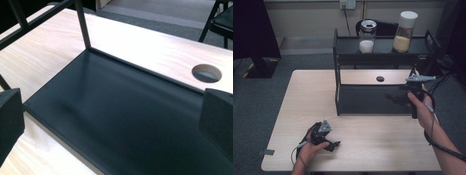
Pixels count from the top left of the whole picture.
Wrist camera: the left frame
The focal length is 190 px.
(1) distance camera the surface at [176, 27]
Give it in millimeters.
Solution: 1598 mm
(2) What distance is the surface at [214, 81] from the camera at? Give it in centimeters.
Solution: 34.7 cm
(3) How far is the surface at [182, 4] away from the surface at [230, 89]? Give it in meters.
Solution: 1.633 m
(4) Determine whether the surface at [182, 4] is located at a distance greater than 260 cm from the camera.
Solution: No
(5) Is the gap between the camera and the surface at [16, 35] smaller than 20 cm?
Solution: No
